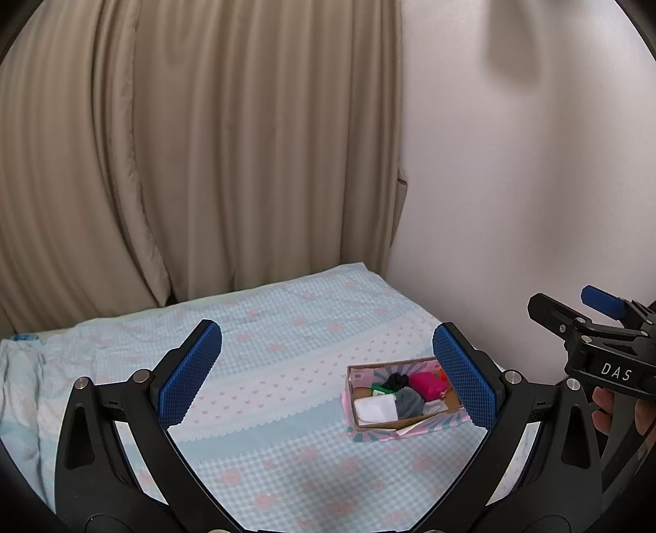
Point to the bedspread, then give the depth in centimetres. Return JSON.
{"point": [254, 353], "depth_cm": 73.8}
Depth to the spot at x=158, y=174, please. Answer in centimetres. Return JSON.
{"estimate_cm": 71.1}
